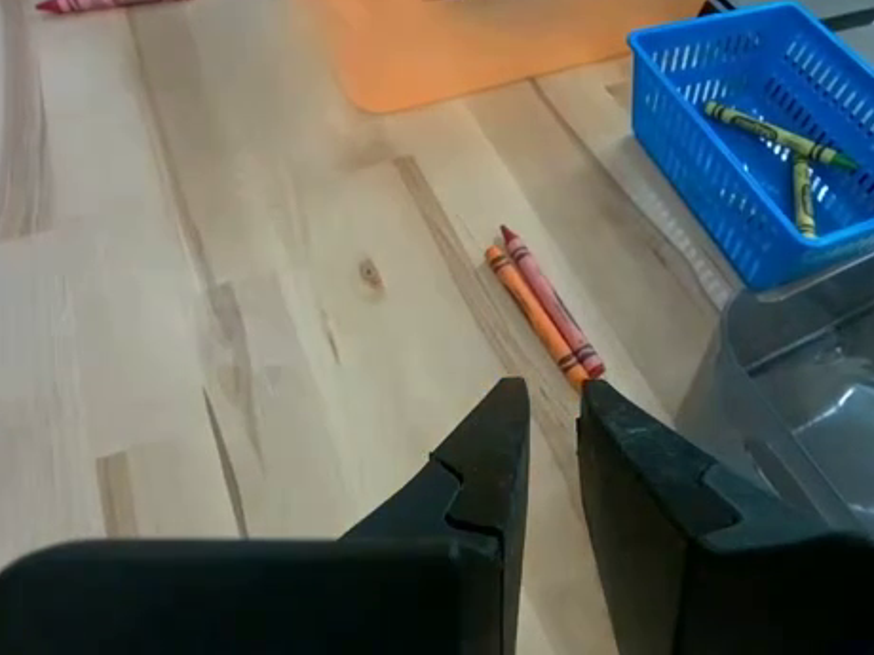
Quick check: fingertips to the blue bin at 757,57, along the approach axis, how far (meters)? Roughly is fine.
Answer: 0.30 m.
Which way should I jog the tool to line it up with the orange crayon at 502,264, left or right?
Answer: Left.
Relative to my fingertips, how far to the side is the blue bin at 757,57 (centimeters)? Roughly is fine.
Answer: Right 14 cm.
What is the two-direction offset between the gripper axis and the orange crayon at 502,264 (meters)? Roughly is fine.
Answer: Left 0.01 m; down 0.03 m.
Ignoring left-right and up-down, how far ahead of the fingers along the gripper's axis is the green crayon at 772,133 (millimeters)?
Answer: 266 mm.
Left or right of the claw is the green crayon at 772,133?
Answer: Right.
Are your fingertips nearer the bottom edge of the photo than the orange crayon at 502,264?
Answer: Yes.
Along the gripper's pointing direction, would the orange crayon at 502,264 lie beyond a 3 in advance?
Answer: Yes.
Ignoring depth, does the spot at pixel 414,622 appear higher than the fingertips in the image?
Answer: No.
